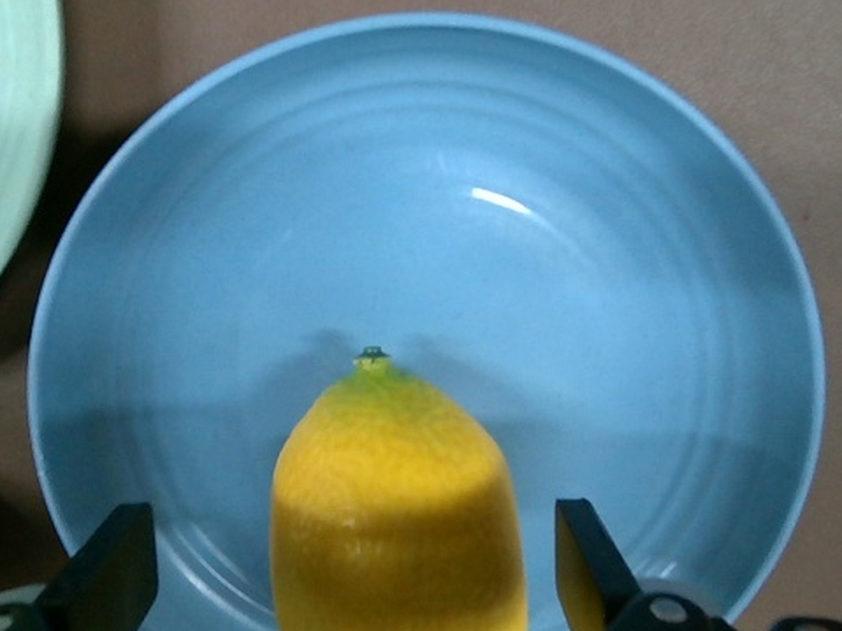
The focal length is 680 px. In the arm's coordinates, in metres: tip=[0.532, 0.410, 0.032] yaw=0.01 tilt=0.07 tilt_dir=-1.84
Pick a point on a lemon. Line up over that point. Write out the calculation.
Lemon: pixel (399, 580)
Spot straight below the gripper: (356, 510)
Gap right in the image ≈ 0.010 m
Gap up in the image ≈ 0.002 m
Image right, in the arm's axes = (cos(yaw), sin(yaw)) = (cos(0.01), sin(0.01)) = (1.000, 0.010)
Image up, in the arm's axes = (-sin(yaw), cos(yaw)) = (-0.010, 1.000)
Move = gap right × image right + gap up × image up = 0.010 × (1.000, 0.010) + 0.002 × (-0.010, 1.000) = (0.010, 0.002) m
Target = tip + move = (0.532, 0.410) + (0.010, 0.002) = (0.542, 0.412) m
Length of the move = √(0.010² + 0.002²) = 0.010 m
Lined up before the move (within 0.02 m)? 0.010 < 0.02, so yes
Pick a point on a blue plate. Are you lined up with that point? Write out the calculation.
Blue plate: pixel (464, 194)
Spot straight below the gripper: (356, 510)
Gap right in the image ≈ 0.028 m
Gap up in the image ≈ 0.074 m
Image right, in the arm's axes = (cos(yaw), sin(yaw)) = (cos(0.01), sin(0.01)) = (1.000, 0.010)
Image up, in the arm's axes = (-sin(yaw), cos(yaw)) = (-0.010, 1.000)
Move = gap right × image right + gap up × image up = 0.028 × (1.000, 0.010) + 0.074 × (-0.010, 1.000) = (0.027, 0.074) m
Target = tip + move = (0.532, 0.410) + (0.027, 0.074) = (0.559, 0.484) m
Length of the move = √(0.027² + 0.074²) = 0.079 m
Lined up (within 0.02 m)? 0.079 ≥ 0.02, so no
